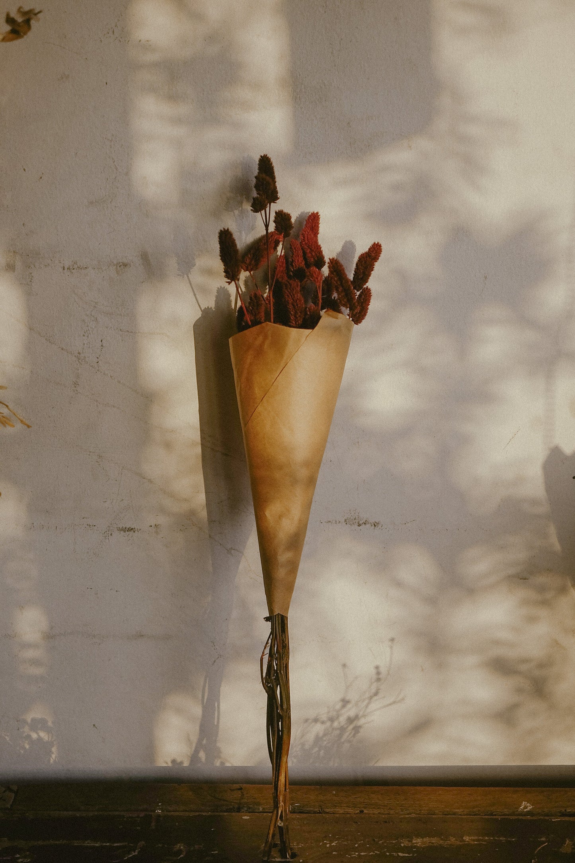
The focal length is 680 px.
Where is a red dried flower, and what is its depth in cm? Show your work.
Pixel: (341, 285)
Edges: (332, 258), (350, 317)
Apparent span = √((350 − 332)² + (317 − 258)²) = 62 px
True span ≈ 5.6 cm
Depth = focal length × true span / apparent span = 680 × 5.6 / 62 = 61.4 cm
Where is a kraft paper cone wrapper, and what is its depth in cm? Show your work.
Pixel: (286, 432)
Edges: (273, 613), (294, 330)
Apparent span = √((294 − 273)² + (613 − 330)²) = 284 px
True span ≈ 25.8 cm
Depth = focal length × true span / apparent span = 680 × 25.8 / 284 = 61.8 cm
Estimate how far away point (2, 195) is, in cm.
67.5
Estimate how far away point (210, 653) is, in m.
0.726
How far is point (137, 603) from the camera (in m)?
0.719
